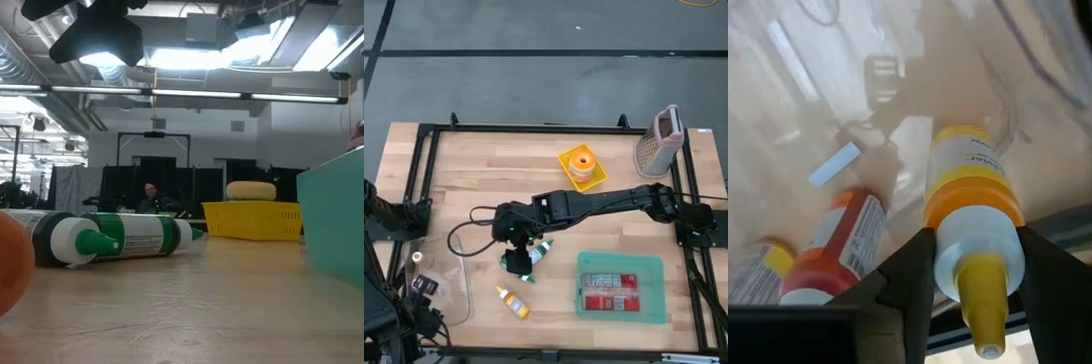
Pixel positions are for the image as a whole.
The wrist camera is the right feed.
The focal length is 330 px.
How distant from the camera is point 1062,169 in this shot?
0.19 metres

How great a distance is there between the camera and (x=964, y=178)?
113 mm

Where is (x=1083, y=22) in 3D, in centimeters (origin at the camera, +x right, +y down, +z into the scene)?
(8.9, -8.2, 15.9)

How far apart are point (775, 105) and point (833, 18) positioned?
5.9cm

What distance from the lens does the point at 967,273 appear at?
0.284 feet

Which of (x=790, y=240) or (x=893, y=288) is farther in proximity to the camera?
(x=790, y=240)

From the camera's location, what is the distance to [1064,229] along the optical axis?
19.7 centimetres

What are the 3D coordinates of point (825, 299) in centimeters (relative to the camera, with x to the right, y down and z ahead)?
(-3.3, 4.7, 13.3)

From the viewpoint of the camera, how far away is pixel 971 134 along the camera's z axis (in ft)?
0.50

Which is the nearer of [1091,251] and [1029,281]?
[1029,281]

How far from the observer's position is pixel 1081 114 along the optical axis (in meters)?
0.18

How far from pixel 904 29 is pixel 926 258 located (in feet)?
0.43

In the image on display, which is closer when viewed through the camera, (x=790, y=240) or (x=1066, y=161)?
(x=1066, y=161)

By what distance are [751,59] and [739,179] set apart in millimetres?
75

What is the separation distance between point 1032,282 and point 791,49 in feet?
0.54

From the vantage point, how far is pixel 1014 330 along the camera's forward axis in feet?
0.74

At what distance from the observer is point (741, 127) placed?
0.20m
